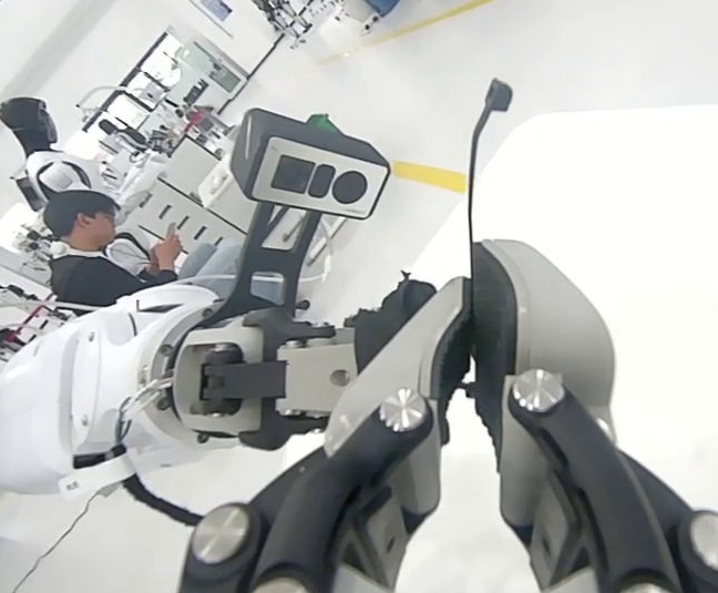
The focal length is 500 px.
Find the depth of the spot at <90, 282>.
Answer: 82.0 inches from the camera.
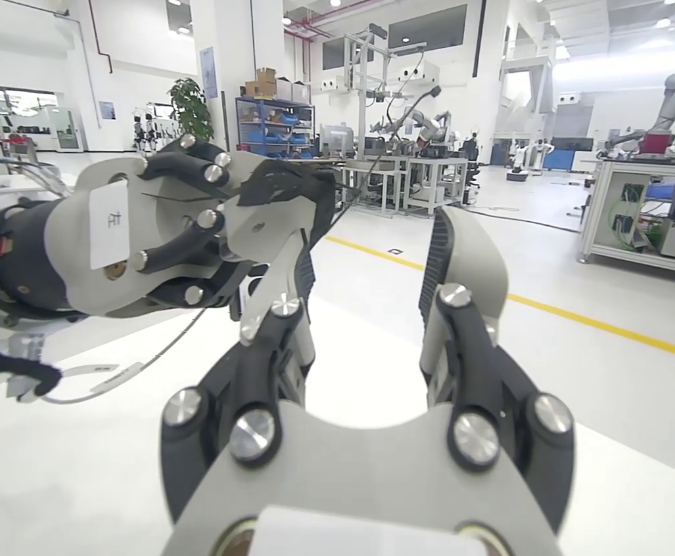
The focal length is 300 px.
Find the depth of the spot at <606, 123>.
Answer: 177.1 inches from the camera.
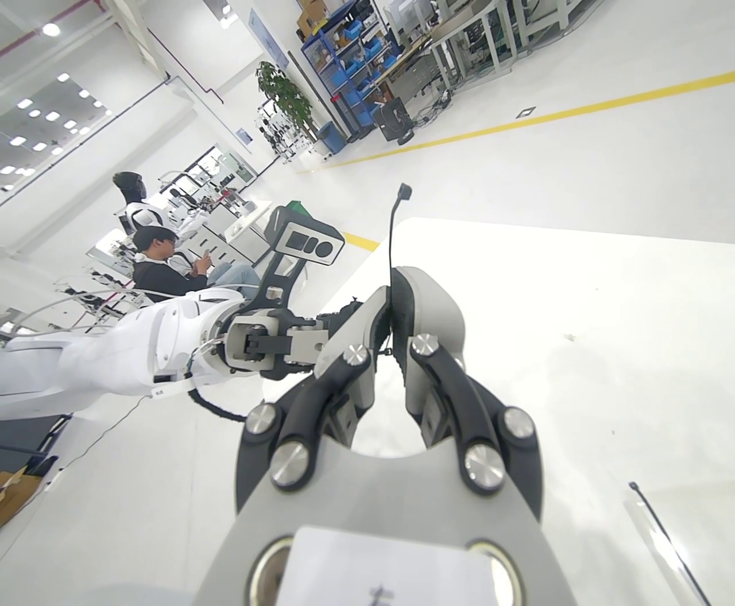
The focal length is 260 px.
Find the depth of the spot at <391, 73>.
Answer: 138.0 inches from the camera.
